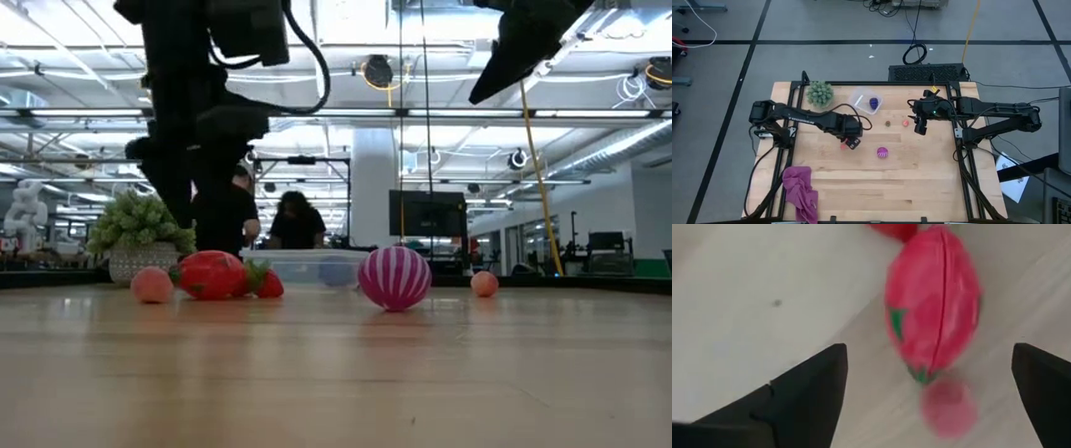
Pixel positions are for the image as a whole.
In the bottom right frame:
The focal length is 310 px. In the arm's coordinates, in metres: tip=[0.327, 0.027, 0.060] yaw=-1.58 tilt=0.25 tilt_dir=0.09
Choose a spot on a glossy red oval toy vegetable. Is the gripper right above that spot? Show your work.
Glossy red oval toy vegetable: at (932, 303)
Spot straight below the gripper: (929, 343)
Gap right in the image ≈ 0.002 m
Gap up in the image ≈ 0.018 m
Image right, in the arm's axes = (cos(yaw), sin(yaw)) = (cos(-1.58), sin(-1.58)) = (-0.009, -1.000)
Image up, in the arm's axes = (-sin(yaw), cos(yaw)) = (1.000, -0.009)
Move = gap right × image right + gap up × image up = 0.002 × (-0.009, -1.000) + 0.018 × (1.000, -0.009) = (0.018, -0.002) m
New position = tip + move = (0.327, 0.027) + (0.018, -0.002) = (0.345, 0.025) m
Length of the move = √(0.018² + (-0.002)²) = 0.018 m
Lined up (within 0.02 m)? 0.018 < 0.02, so yes
